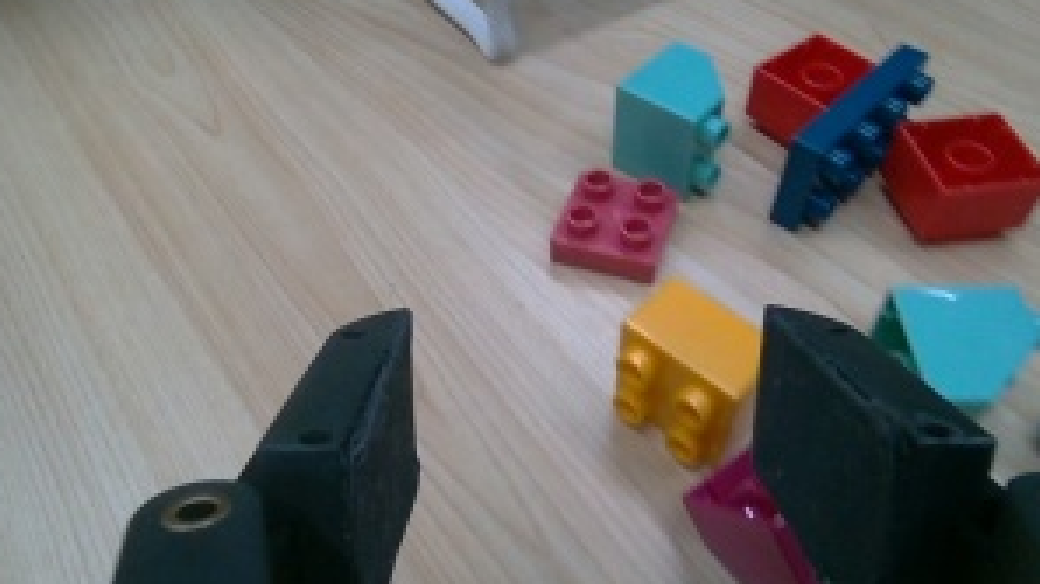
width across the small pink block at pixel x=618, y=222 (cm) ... 3
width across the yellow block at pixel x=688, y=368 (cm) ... 3
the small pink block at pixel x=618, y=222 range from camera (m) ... 0.22
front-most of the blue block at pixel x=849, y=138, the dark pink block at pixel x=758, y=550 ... dark pink block
